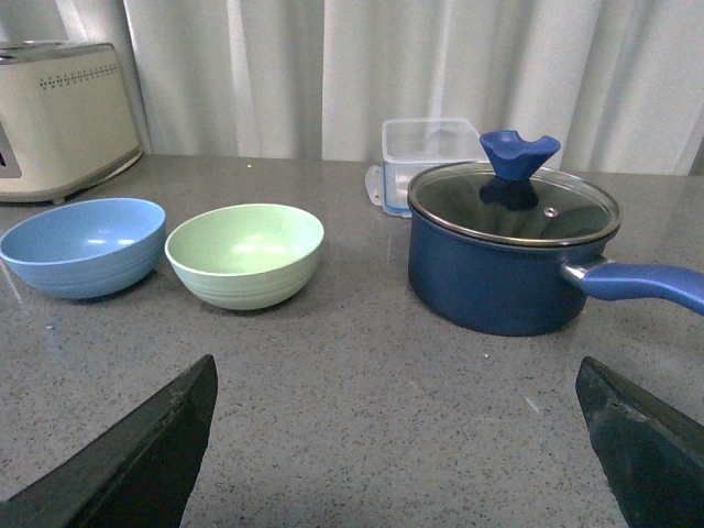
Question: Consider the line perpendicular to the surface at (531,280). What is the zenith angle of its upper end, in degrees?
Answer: 85

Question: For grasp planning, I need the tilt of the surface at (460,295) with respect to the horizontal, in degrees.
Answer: 86

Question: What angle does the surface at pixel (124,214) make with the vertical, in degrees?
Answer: 22

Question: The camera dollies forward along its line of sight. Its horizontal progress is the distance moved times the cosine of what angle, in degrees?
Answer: 30

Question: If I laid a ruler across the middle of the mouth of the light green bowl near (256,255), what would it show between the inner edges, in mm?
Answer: 126

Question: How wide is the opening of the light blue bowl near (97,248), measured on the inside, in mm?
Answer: 128

